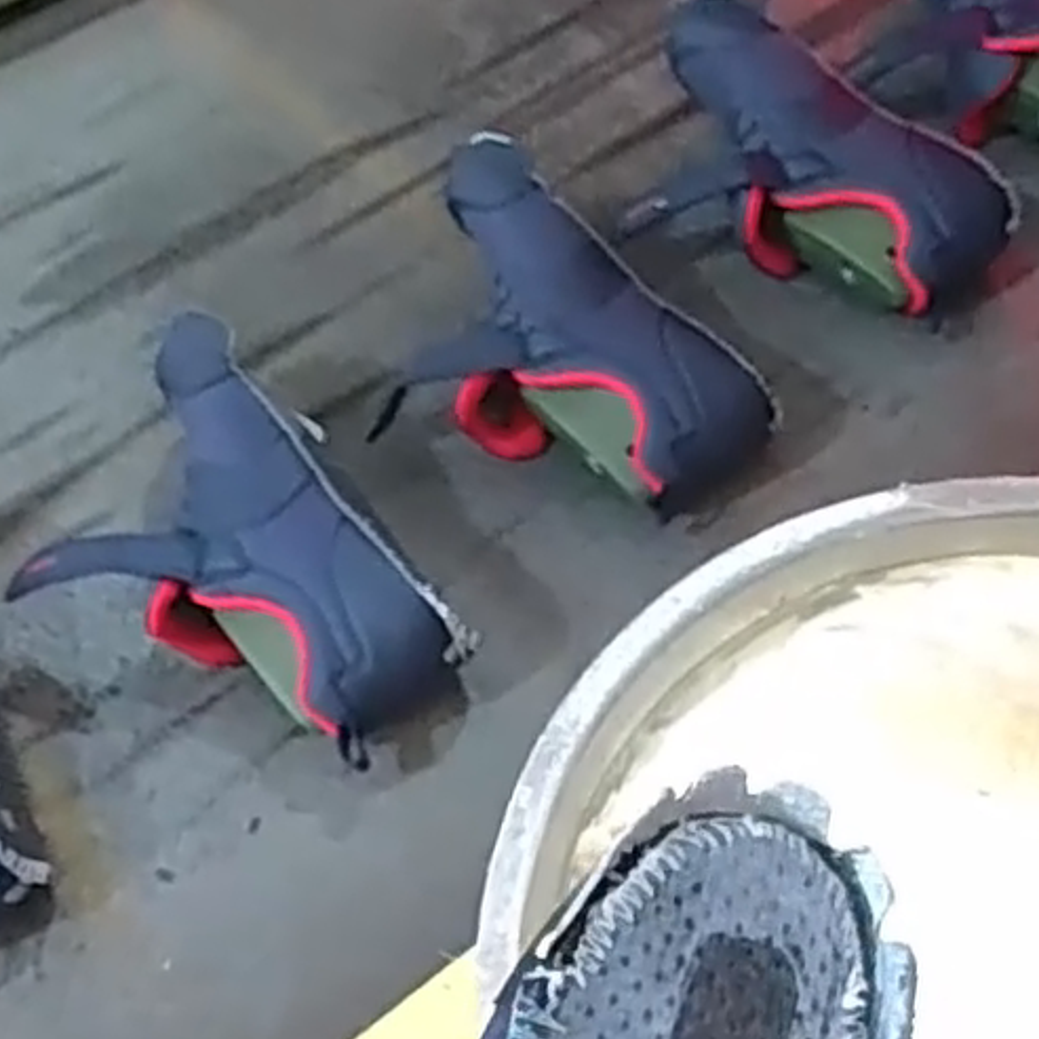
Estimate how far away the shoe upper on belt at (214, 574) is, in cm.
62.0
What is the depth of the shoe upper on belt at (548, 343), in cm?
67.3
